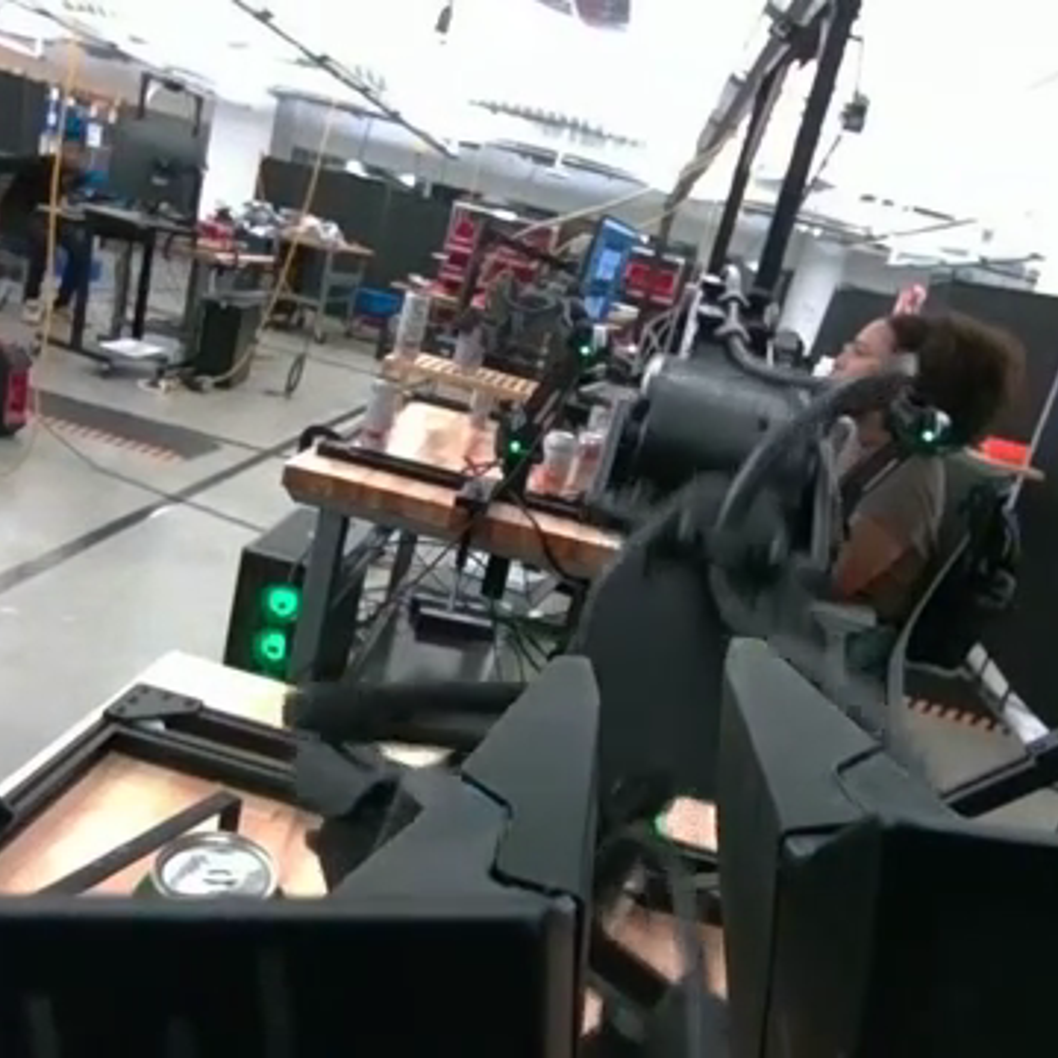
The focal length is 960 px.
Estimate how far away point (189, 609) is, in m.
3.062
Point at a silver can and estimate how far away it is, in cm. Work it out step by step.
Position in the image: (210, 865)
Edges: (151, 865), (274, 865)
Apparent span = 274 - 151 = 123 px
Actual span ≈ 5.0 cm
Depth = focal length · actual span / apparent span = 960 · 5.0 / 123 = 39.0 cm
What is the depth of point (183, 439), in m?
4.831
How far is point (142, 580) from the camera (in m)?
3.203
